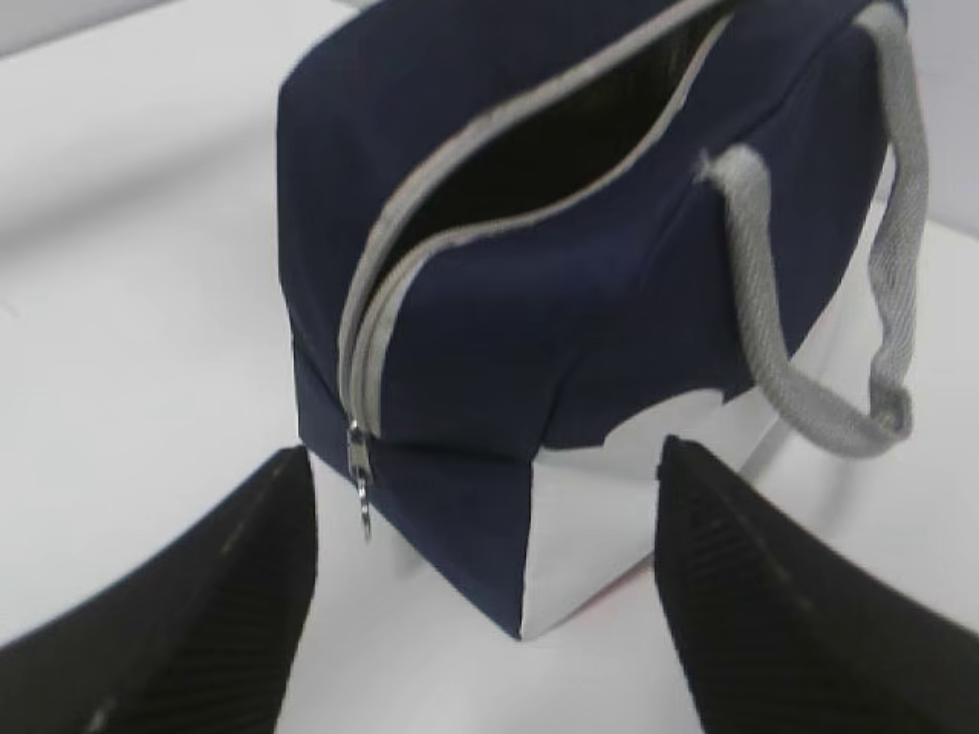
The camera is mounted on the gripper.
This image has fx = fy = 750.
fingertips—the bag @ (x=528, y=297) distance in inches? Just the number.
2.7
